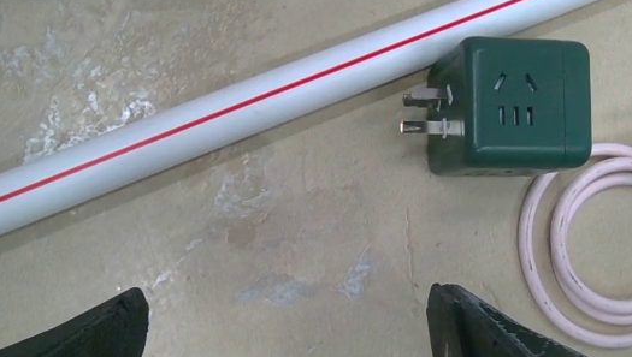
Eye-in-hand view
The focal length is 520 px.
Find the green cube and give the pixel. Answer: (509, 106)
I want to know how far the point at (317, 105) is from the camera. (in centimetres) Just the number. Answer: 24.8
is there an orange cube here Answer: no
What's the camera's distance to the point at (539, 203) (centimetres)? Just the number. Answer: 27.6
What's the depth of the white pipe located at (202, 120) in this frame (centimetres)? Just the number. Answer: 23.3
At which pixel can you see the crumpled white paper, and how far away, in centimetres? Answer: crumpled white paper not visible
